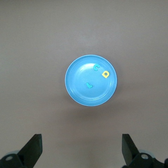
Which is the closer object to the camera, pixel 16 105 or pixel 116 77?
pixel 116 77

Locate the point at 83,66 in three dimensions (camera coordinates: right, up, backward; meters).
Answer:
(-0.002, 0.069, -0.526)

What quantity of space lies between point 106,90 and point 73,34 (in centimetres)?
24.9

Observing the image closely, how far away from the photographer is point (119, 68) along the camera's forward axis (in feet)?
1.727

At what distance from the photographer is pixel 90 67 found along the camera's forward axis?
52.6 cm

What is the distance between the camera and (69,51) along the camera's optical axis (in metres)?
0.528

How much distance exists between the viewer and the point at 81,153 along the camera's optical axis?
59.2 cm

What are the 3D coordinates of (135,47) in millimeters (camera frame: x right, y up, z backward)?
(198, 139, -511)

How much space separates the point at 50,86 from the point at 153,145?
0.509 m

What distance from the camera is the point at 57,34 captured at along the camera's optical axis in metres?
0.521

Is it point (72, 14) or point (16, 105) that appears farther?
point (16, 105)

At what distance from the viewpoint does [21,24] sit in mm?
523

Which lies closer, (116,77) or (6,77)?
(116,77)

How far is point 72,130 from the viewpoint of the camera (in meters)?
0.578

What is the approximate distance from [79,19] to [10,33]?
10.55 inches

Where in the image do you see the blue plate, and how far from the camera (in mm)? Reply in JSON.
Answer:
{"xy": [79, 80], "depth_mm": 536}

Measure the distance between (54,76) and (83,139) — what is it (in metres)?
0.295

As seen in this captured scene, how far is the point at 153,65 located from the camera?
0.517 meters
